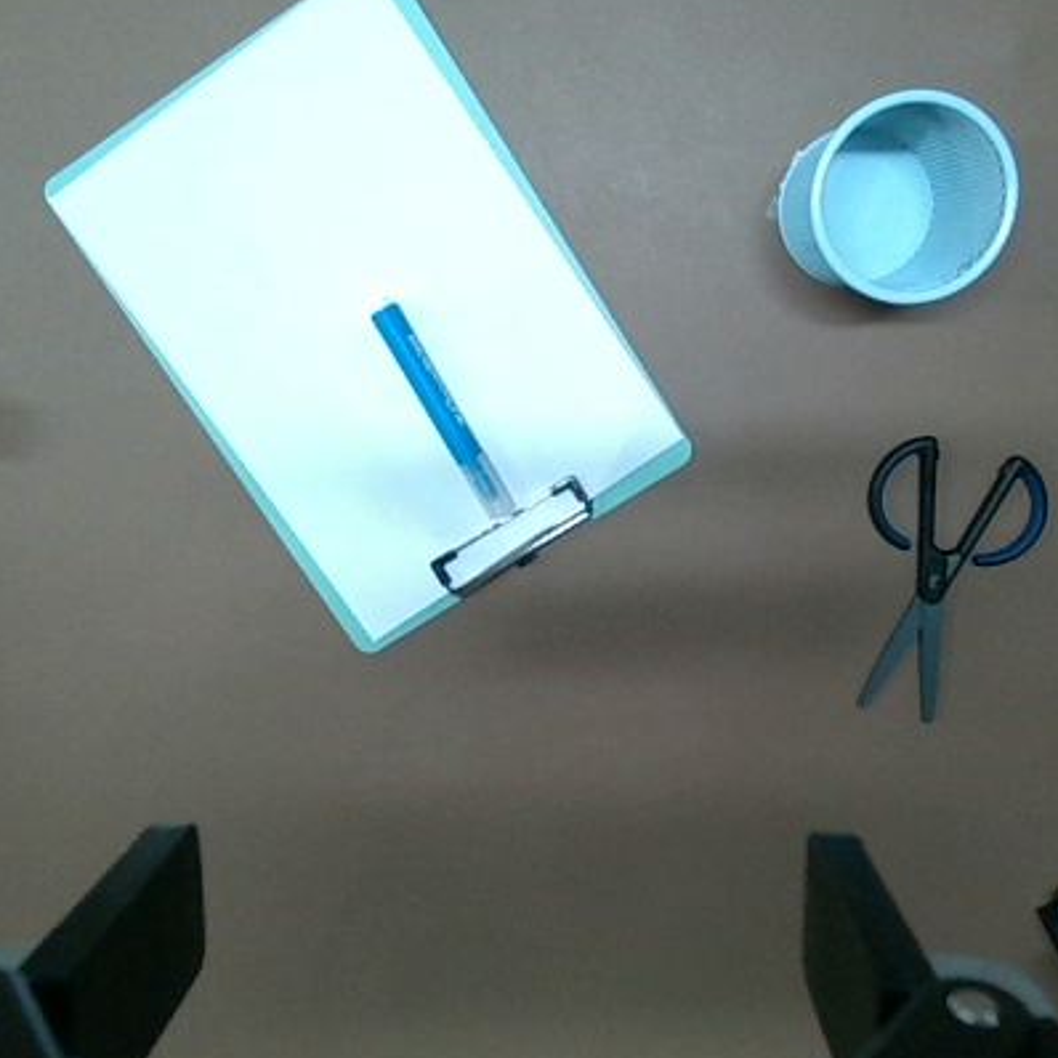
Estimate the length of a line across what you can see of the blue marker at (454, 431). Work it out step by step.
Real size ~ 12.9 cm
Edges: (383, 310), (505, 516)
Size in pixels = sqrt((505 - 383)**2 + (516 - 310)**2) = 239 px
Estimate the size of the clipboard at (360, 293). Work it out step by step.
Real size ~ 30.9 cm
Edges: (209, 66), (535, 555)
Size in pixels = sqrt((535 - 209)**2 + (555 - 66)**2) = 588 px
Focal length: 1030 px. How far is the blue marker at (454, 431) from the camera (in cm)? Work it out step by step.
Distance = focal length * real size / size in pixels = 1030 * 12.9 / 239 = 55.6 cm
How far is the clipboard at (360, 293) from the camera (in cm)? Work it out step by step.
Distance = focal length * real size / size in pixels = 1030 * 30.9 / 588 = 54.1 cm
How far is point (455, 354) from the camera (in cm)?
55.6
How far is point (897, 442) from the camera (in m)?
0.56
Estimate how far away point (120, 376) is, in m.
0.56
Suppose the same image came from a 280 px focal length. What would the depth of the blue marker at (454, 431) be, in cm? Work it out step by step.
Distance = focal length * real size / size in pixels = 280 * 12.9 / 239 = 15.1 cm
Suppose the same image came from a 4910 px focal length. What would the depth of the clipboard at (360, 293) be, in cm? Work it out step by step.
Distance = focal length * real size / size in pixels = 4910 * 30.9 / 588 = 258.0 cm
